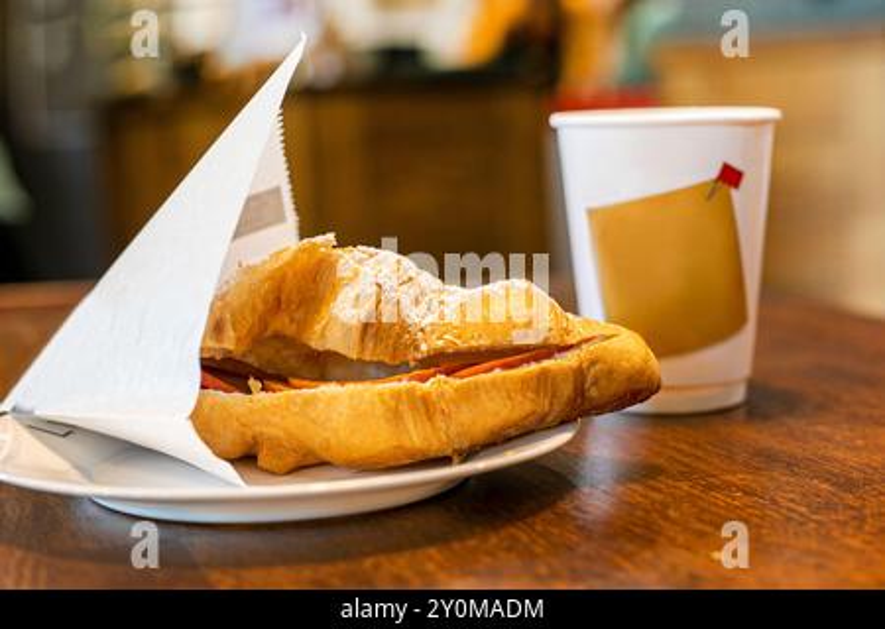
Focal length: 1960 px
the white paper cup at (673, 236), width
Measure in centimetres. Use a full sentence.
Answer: The estimated width of the white paper cup at (673, 236) is 7 centimetres.
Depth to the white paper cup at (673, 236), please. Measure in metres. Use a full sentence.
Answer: Measured from the camera, the white paper cup at (673, 236) is 0.73 metres away.
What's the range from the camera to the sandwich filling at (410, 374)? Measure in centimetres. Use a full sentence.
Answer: From the lens, the sandwich filling at (410, 374) is about 61 centimetres away.
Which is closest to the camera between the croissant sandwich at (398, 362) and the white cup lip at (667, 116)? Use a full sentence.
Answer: Between the croissant sandwich at (398, 362) and the white cup lip at (667, 116), the one closer to the camera is the croissant sandwich.
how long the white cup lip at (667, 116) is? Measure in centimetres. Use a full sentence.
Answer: The length of the white cup lip at (667, 116) is about 8 centimetres.
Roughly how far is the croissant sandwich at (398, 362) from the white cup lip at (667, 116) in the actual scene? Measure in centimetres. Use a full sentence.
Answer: A string stretched from the croissant sandwich at (398, 362) to the white cup lip at (667, 116) would measure 18 centimetres.
